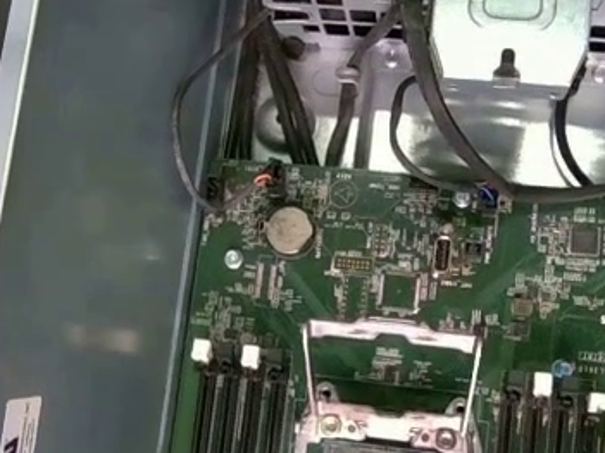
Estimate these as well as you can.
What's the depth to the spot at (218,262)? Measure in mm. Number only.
288
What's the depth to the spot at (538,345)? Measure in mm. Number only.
265
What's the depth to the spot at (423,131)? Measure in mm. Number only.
286
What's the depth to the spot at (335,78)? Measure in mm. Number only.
302
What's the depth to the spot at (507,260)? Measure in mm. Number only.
272
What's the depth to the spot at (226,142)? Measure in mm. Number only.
298
